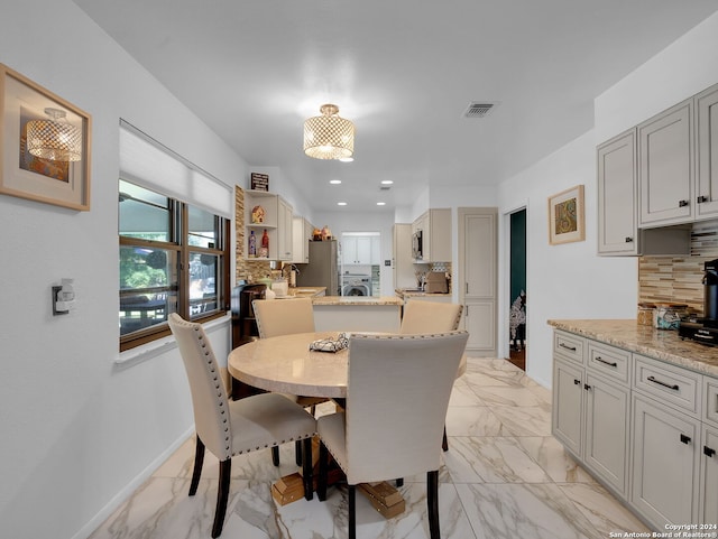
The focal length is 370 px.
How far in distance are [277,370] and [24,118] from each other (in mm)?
1379

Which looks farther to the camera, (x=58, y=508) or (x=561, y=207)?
(x=561, y=207)

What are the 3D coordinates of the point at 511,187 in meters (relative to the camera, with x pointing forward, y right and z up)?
(4.64, 1.92, 1.04)

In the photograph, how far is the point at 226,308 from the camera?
352 centimetres

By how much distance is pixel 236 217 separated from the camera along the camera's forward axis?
3.62 meters

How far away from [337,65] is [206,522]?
8.08 ft

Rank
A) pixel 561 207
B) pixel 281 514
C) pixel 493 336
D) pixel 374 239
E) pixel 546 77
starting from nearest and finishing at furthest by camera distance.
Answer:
pixel 281 514 → pixel 546 77 → pixel 561 207 → pixel 493 336 → pixel 374 239

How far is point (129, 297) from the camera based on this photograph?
7.29 ft

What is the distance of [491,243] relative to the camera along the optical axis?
5027 mm

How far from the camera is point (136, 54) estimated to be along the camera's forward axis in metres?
1.99

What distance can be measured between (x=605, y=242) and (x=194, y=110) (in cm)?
294

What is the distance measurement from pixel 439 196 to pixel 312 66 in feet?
10.9

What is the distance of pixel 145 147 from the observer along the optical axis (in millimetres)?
2170

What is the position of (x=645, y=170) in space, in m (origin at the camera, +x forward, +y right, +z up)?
(1.99, 1.55, 0.53)

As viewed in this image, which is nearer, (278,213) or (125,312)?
(125,312)

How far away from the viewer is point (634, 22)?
5.63 feet

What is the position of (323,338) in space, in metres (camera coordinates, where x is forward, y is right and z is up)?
(2.42, -0.23, -0.46)

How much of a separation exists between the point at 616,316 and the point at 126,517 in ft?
10.8

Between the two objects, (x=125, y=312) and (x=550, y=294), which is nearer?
(x=125, y=312)

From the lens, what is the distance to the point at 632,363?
5.71 feet

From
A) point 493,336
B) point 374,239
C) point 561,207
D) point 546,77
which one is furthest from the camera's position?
point 374,239

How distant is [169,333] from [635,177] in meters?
3.01

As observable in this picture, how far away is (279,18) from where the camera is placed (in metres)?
1.70
